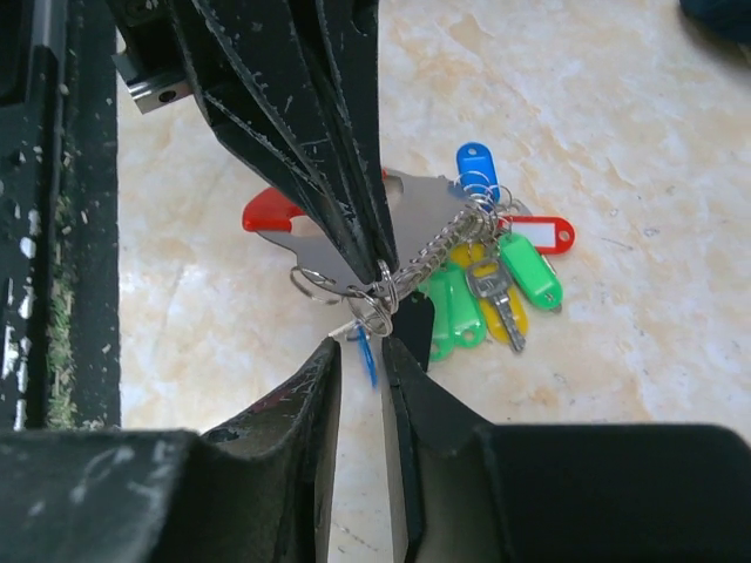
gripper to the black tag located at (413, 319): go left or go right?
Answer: right
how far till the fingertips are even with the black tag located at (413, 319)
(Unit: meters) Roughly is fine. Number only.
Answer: 0.05
